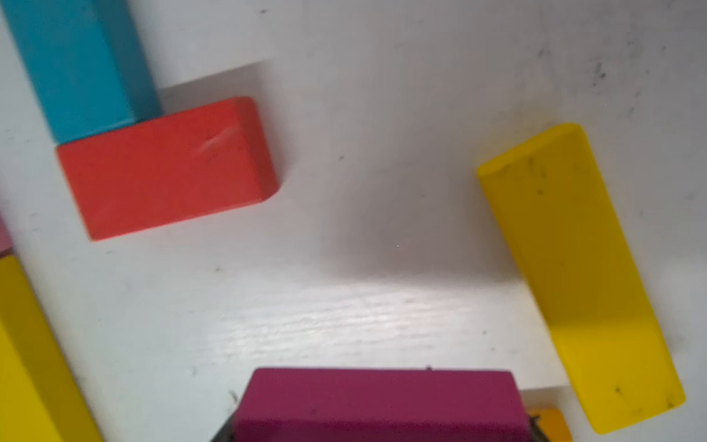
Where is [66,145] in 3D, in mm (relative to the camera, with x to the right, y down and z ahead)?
(-85, -21, 119)

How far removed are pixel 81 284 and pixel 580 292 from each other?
0.560ft

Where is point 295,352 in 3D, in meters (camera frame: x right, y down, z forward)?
(-0.021, 0.045, 0.146)

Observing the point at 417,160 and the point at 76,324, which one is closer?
the point at 417,160

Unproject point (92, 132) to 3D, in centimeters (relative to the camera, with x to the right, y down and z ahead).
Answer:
(-7.7, -2.4, 11.8)

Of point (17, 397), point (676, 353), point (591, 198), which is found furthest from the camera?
point (17, 397)

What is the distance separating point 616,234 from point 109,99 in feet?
0.484

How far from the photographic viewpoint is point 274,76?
120 millimetres

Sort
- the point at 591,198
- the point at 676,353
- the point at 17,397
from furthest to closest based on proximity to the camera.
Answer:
1. the point at 17,397
2. the point at 676,353
3. the point at 591,198

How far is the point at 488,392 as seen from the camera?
0.277 feet

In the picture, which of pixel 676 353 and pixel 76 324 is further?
pixel 76 324

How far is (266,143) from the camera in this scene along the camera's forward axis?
12.4 centimetres

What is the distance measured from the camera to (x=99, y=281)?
0.149 m

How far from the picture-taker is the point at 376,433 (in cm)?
8.0

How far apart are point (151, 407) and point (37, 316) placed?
5.3 cm

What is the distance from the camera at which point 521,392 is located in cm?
13.9

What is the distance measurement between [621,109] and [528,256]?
49 millimetres

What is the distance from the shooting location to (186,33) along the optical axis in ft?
0.393

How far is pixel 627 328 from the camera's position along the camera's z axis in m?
0.111

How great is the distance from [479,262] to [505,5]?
0.073 metres

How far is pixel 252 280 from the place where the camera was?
141 millimetres

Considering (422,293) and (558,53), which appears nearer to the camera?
(558,53)

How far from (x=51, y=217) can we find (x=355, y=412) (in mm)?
129
